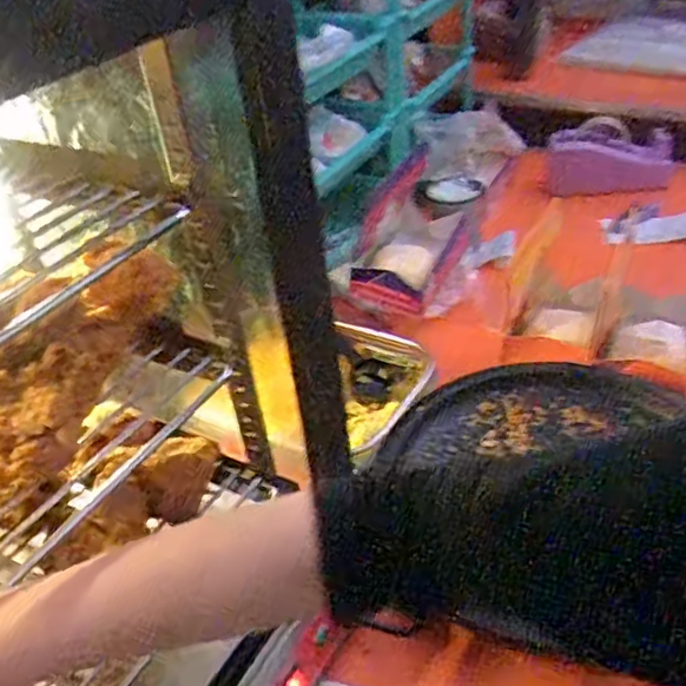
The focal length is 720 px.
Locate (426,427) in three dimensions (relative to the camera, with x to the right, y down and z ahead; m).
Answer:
(0.089, 0.091, 0.770)

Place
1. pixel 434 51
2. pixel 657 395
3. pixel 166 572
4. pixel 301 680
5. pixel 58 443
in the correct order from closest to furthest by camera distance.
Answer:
pixel 166 572 < pixel 58 443 < pixel 301 680 < pixel 657 395 < pixel 434 51

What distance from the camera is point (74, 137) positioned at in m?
0.49

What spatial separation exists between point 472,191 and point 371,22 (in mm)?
295

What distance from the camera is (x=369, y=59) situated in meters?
0.98

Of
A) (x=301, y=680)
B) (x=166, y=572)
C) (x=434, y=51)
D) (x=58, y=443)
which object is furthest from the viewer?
(x=434, y=51)

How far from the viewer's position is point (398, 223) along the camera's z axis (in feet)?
3.44

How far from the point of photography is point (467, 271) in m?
1.06

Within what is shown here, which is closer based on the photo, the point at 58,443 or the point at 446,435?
the point at 58,443

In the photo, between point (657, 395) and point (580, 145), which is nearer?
point (657, 395)

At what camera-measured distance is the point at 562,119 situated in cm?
114.9

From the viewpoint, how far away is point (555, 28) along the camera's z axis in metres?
1.23

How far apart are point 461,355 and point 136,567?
758 mm

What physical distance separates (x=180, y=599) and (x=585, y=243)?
0.92 meters

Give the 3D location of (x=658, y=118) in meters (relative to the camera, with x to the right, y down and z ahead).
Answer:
(0.498, -0.355, 1.131)

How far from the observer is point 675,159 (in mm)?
1132

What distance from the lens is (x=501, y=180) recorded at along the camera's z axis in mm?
1154

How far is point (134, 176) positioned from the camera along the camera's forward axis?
0.48 metres

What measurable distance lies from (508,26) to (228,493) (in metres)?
0.99

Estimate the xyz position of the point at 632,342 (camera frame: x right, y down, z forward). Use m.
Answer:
(0.342, -0.001, 0.847)

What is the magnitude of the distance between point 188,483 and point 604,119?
897 mm

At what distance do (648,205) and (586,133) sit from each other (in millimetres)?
156

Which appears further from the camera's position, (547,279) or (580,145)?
(580,145)
